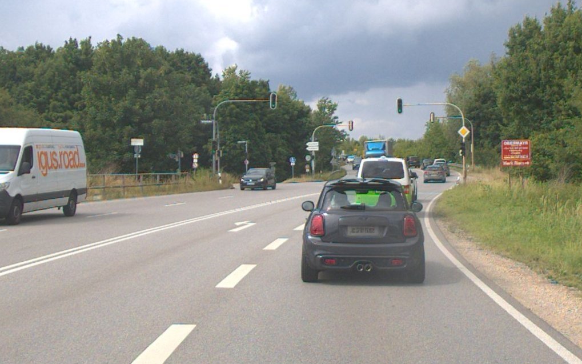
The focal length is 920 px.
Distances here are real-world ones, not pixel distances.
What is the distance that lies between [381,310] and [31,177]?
18252mm

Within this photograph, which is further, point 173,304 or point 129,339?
point 173,304

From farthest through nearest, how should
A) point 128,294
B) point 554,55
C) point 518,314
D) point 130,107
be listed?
point 130,107 > point 554,55 > point 128,294 > point 518,314

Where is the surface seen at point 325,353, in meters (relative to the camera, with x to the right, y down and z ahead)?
(0.30, 1.40, 7.92)

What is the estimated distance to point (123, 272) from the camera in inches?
551

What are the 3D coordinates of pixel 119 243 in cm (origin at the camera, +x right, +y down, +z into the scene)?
(-364, 123, 1976)

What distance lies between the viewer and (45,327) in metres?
9.23

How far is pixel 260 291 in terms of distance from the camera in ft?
39.4

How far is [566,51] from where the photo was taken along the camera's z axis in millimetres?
54351

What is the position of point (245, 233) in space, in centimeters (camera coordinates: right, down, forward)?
(-111, 121, 2274)

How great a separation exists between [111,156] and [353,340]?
5616cm

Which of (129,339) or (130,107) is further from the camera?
(130,107)

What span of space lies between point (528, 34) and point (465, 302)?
158 ft

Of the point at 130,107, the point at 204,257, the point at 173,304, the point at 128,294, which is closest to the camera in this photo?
the point at 173,304

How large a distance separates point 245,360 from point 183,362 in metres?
0.50

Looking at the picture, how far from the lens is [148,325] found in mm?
9247

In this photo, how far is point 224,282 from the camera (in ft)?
42.0

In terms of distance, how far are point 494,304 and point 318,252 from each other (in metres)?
2.54

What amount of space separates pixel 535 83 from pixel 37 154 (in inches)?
1413

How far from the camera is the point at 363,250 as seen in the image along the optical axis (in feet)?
39.9

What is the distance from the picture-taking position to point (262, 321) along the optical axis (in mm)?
9558

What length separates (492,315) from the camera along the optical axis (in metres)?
9.90

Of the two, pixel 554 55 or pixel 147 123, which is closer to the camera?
pixel 554 55
